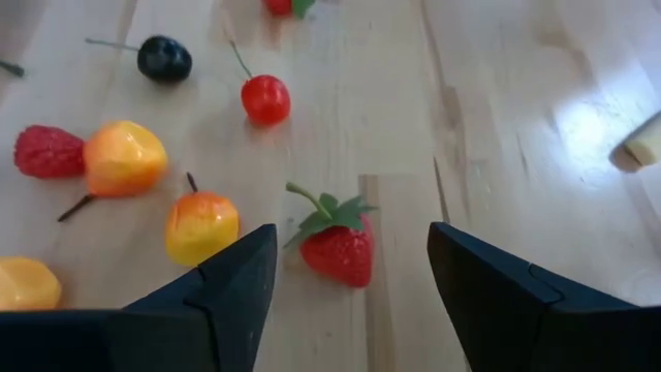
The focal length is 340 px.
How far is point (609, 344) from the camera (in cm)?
4.7
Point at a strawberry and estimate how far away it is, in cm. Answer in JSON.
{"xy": [340, 248], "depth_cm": 13.1}
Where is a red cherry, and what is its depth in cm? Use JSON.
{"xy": [265, 99], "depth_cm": 16.4}
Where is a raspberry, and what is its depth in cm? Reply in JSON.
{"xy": [46, 151], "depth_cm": 13.9}
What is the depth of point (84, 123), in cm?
16.5
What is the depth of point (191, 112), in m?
0.176
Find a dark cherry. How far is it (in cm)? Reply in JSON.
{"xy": [163, 58], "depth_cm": 16.6}
